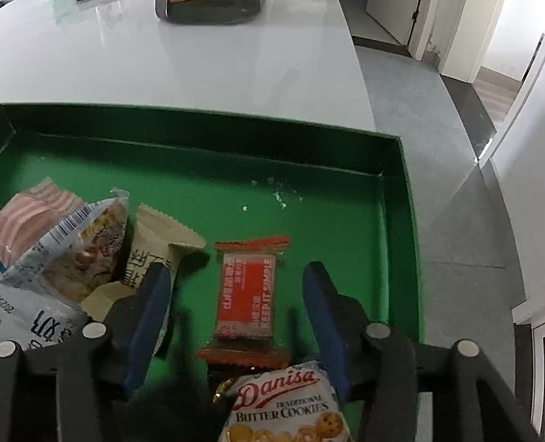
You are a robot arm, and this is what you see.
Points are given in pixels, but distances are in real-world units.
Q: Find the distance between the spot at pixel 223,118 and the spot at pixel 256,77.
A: 4.0 in.
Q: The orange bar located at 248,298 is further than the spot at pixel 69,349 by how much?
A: 2.6 in.
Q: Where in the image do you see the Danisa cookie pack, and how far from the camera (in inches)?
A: 281,436, 3.4 in
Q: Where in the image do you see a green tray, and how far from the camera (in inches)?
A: 396,172, 6.5 in
